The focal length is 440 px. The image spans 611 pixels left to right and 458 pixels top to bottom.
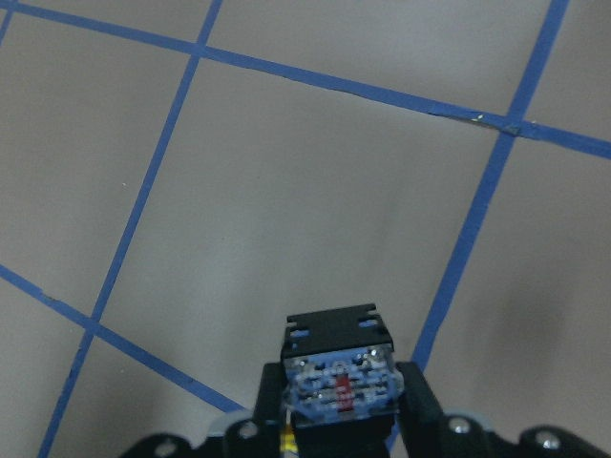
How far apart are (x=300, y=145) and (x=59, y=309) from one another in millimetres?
241

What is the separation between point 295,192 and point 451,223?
105 mm

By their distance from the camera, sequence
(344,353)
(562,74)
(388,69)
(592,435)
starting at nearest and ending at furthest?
(344,353)
(592,435)
(562,74)
(388,69)

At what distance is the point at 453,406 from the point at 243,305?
0.148 meters

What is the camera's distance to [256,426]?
11.4 cm

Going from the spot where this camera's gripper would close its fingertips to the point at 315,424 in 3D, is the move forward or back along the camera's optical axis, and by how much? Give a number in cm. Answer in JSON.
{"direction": "back", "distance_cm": 2.0}

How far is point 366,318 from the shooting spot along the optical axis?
6.61 inches

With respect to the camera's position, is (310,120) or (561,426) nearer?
(561,426)

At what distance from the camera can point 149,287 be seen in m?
0.338

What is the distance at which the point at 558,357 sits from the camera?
24.3cm

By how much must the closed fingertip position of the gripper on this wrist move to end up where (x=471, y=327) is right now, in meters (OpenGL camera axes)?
(0.084, 0.001, -0.099)

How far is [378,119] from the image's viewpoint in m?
0.295

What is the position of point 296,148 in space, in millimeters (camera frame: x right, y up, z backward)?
(-7, 58, -312)

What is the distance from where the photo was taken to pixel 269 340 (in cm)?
30.0

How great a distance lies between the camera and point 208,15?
0.354 m

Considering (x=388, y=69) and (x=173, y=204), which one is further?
(x=173, y=204)

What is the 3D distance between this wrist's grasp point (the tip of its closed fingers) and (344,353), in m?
0.022

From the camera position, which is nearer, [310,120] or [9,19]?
[310,120]

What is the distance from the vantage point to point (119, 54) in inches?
14.95

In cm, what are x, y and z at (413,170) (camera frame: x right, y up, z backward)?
(6.8, 3.8, -28.3)

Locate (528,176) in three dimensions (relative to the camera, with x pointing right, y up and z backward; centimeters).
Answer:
(13.0, 3.2, -26.0)

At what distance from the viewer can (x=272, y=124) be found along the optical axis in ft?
1.054

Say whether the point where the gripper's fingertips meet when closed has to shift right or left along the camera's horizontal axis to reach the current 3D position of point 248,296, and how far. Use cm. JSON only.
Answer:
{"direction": "left", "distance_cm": 5.3}

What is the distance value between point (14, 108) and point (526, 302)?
46.0 cm

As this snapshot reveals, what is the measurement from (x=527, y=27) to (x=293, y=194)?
7.07 inches

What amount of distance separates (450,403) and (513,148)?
15.5cm

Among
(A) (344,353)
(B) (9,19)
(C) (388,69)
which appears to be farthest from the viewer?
(B) (9,19)
